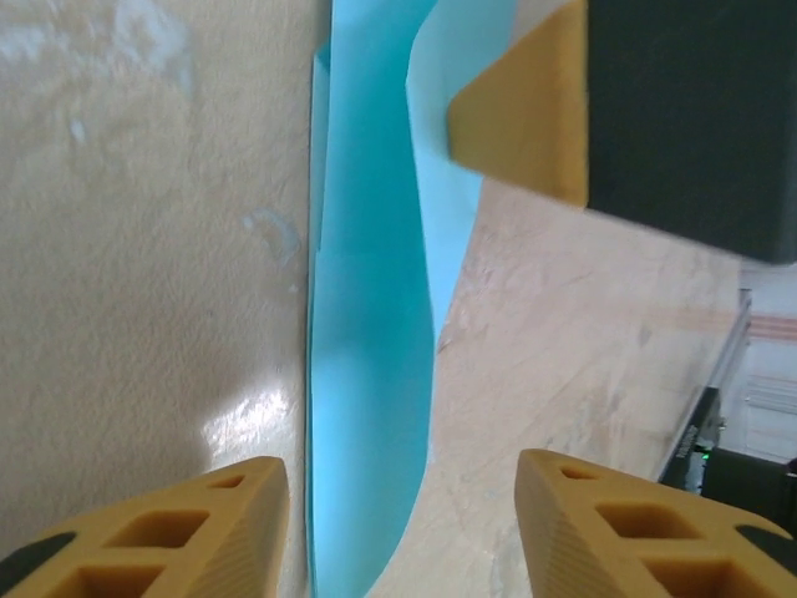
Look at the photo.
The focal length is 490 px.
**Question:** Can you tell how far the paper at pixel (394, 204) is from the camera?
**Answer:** 12.6 centimeters

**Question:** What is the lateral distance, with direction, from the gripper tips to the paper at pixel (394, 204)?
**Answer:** 0.1 centimeters left

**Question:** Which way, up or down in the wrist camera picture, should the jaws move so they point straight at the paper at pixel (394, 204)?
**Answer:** up

